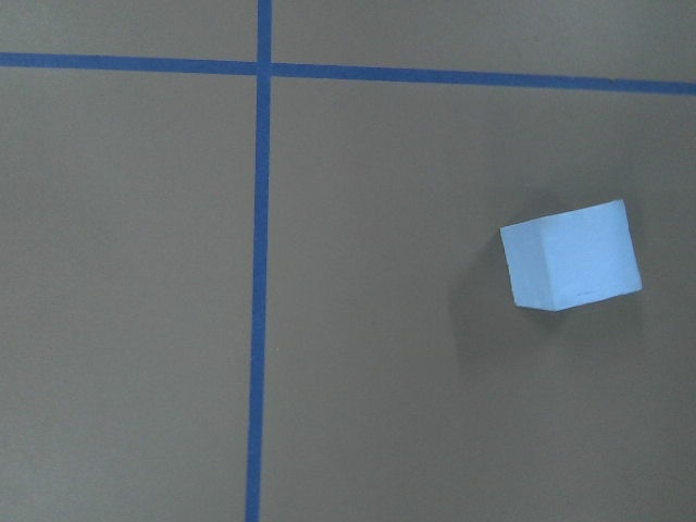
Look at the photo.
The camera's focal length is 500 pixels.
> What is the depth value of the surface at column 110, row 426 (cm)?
Its depth is about 35.8 cm.
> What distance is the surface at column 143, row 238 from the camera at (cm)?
Its depth is about 36.2 cm.
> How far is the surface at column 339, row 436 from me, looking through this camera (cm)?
36.9 cm or so.
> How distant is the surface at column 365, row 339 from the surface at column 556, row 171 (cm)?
Estimated: 19.4 cm.
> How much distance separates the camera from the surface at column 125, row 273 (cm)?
36.0 cm, roughly.
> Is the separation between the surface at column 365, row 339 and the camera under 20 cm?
no
